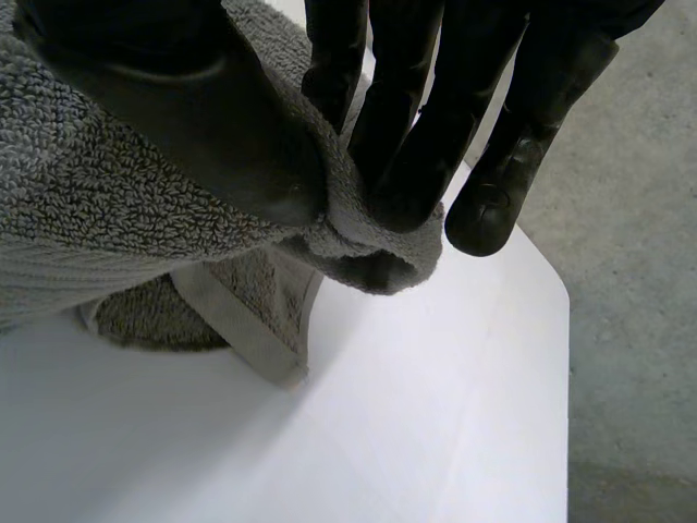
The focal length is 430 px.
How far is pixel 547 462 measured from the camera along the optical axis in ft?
1.232

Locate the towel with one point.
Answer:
[87,208]

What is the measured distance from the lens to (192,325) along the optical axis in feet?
0.670

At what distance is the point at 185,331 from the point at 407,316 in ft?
0.604

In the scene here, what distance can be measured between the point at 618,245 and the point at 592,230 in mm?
42

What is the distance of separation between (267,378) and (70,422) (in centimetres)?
8.9

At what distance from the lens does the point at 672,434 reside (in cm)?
71.7

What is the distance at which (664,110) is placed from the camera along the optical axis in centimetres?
54.6

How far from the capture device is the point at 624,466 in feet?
2.562

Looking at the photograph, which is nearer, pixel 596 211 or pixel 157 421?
pixel 157 421

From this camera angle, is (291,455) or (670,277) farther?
(670,277)

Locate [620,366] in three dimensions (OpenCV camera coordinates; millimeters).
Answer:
(459, 181, 708)

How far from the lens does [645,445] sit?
0.745m

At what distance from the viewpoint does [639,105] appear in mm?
555

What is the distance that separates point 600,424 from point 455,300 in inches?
22.53

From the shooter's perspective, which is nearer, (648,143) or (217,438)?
(217,438)

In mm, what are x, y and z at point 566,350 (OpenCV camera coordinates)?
(281, 117, 539)

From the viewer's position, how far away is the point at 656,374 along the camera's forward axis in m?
0.688
